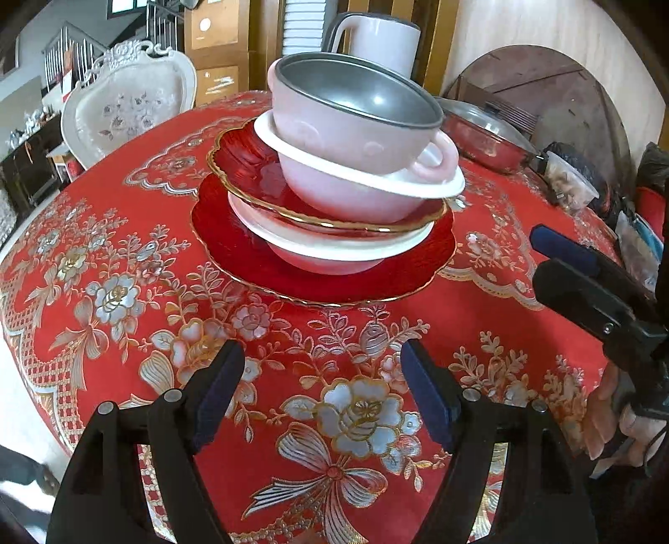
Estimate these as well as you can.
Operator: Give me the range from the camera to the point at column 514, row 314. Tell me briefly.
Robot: Looks like 7.5 in.
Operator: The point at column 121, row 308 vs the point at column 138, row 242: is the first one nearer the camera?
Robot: yes
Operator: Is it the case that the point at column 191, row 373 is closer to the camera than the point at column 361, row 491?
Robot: no
